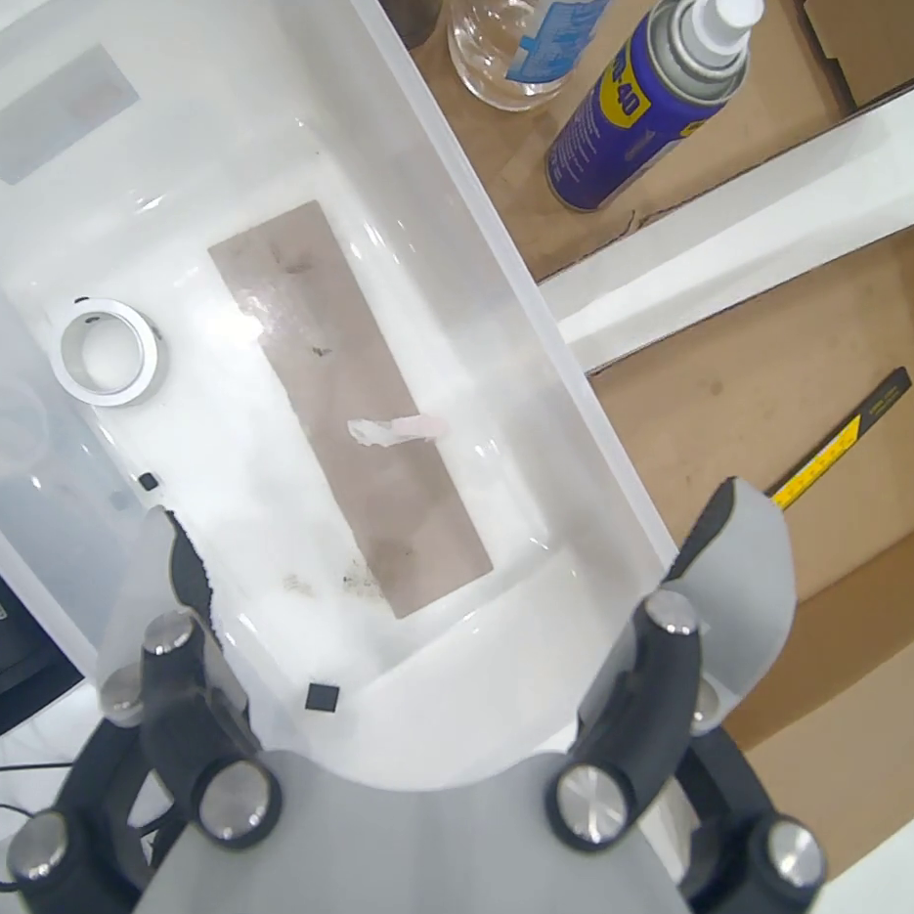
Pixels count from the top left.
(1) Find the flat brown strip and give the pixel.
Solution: <355, 422>
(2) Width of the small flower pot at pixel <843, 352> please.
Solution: I can't see the small flower pot here.
